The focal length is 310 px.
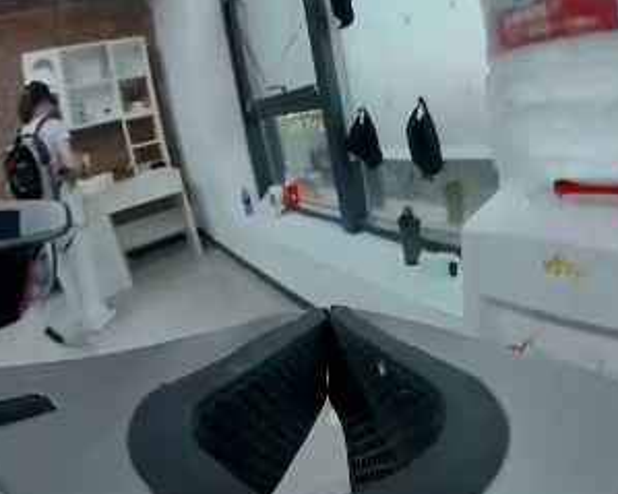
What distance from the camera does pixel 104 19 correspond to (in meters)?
2.020

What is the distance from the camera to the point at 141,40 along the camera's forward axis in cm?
209.5

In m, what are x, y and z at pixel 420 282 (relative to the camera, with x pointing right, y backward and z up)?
(0.387, -1.085, -0.133)

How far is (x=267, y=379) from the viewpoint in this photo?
9.0 centimetres

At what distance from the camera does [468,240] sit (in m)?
0.418

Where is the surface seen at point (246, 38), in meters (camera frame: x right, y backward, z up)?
(-0.416, -1.655, 1.282)

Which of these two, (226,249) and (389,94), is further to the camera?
(226,249)

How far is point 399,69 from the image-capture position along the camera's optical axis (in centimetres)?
101.9

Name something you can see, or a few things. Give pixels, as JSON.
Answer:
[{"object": "water jug", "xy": [575, 27]}, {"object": "water dispenser", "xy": [588, 253]}]

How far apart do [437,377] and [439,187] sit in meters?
1.204

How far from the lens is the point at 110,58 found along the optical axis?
1.999 metres

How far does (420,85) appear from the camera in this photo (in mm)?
991

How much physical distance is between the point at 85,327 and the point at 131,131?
62.37 inches

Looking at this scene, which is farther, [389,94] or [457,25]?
[389,94]

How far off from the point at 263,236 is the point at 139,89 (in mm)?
1781

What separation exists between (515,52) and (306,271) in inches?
52.52

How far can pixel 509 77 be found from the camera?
31.2 centimetres

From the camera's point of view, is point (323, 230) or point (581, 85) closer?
point (581, 85)
